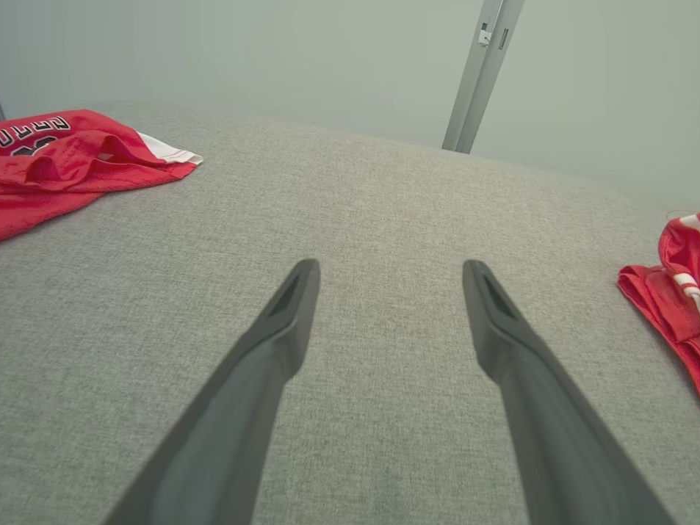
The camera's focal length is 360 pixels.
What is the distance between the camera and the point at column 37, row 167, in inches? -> 9.0 in.
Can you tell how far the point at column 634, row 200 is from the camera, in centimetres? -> 39.5 cm.
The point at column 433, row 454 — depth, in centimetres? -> 15.8 cm.
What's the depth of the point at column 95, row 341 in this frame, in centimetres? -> 17.7 cm.
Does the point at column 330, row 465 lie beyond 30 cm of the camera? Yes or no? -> No.
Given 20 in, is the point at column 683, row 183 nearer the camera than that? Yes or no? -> No.
